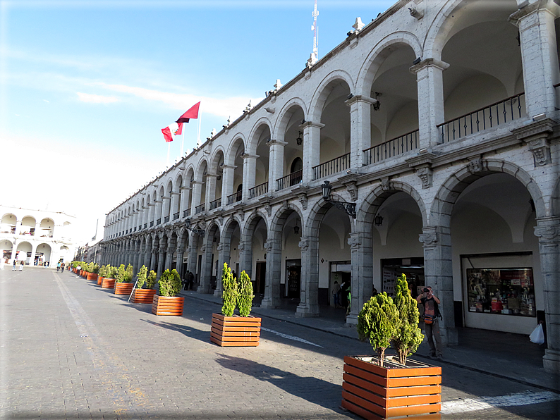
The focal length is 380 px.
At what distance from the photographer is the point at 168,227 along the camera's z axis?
33.5 meters

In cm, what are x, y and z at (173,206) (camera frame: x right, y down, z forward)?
(-985, -29, 3503)

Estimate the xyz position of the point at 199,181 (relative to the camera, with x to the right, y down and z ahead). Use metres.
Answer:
(-6.48, -2.29, 30.50)

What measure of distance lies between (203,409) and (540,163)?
28.0ft

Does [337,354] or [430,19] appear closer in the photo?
[337,354]

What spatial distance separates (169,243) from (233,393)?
28.9m

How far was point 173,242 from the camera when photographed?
3322cm

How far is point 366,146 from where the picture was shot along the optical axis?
14359mm

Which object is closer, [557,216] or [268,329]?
[557,216]

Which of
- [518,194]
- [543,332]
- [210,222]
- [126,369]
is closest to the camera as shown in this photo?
[126,369]

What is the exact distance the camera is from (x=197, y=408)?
470cm

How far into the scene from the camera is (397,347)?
5.26 m

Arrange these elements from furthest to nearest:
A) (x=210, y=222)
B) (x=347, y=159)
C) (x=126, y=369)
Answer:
1. (x=210, y=222)
2. (x=347, y=159)
3. (x=126, y=369)

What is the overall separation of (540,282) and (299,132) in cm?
1433

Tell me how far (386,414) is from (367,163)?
1072 centimetres

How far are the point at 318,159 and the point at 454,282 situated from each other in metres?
7.54

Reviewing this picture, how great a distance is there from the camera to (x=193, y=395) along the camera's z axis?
5.16 metres

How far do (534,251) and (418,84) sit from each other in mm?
6712

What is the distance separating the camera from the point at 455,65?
14.1 m

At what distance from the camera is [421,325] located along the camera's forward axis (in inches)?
408

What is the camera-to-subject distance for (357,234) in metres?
13.4

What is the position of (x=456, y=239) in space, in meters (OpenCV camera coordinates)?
(6.98, 1.16, 15.02)

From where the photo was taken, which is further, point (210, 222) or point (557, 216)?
point (210, 222)
